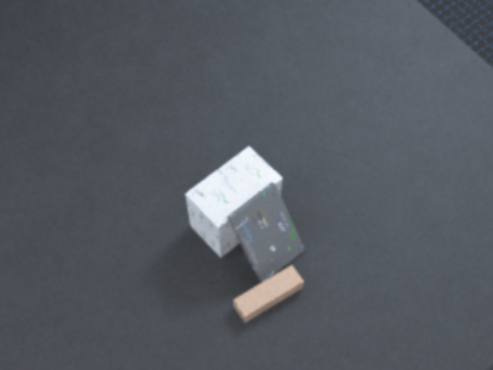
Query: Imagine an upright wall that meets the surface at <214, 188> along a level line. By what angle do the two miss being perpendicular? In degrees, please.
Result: 0°.
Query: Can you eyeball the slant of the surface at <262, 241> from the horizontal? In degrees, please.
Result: 56°.
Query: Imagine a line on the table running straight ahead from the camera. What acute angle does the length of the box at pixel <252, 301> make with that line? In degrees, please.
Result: 58°.
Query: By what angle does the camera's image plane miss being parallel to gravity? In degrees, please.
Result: 60°.
